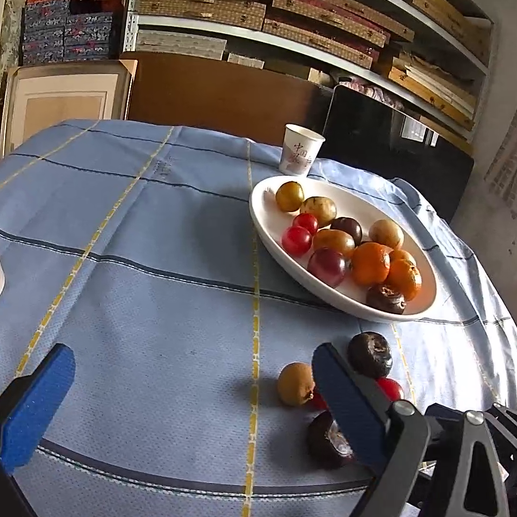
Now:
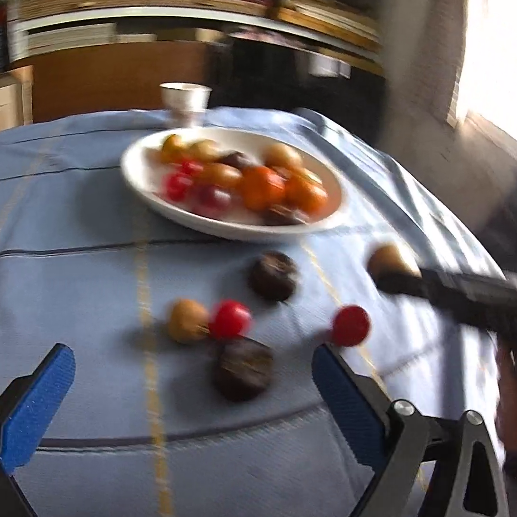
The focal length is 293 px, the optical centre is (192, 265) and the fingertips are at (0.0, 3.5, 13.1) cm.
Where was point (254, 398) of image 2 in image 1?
[343, 467]
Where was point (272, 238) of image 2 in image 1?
[373, 317]
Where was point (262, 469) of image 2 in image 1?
out of view
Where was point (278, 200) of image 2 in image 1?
[383, 280]
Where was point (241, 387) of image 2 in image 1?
[335, 456]
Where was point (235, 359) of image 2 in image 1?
[335, 431]
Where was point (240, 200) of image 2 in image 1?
[350, 271]
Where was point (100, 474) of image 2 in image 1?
[187, 514]
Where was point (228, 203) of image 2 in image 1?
[341, 272]
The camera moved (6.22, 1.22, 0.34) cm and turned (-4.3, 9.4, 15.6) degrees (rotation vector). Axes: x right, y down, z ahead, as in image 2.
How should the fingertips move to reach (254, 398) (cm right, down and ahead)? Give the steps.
In image 1: (343, 467)
Lens distortion: too large to triangulate
Depth ≈ 15.4 cm
Right of the camera ≈ 3.6 cm
Down from the camera ≈ 7.6 cm
Offset = (right, down, depth) - fingertips = (3.6, 7.6, 15.4) - (0.0, 3.5, 13.1) = (3.6, 4.1, 2.3) cm
Between the fingers? no
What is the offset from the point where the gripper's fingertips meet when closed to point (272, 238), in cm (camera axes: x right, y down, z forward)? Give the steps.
In image 1: (373, 317)
Lens distortion: too large to triangulate
Depth ≈ 24.0 cm
Right of the camera ≈ 6.7 cm
Down from the camera ≈ -2.3 cm
Offset = (right, down, depth) - fingertips = (6.7, -2.3, 24.0) - (0.0, 3.5, 13.1) = (6.7, -5.8, 10.9) cm
Between the fingers? no
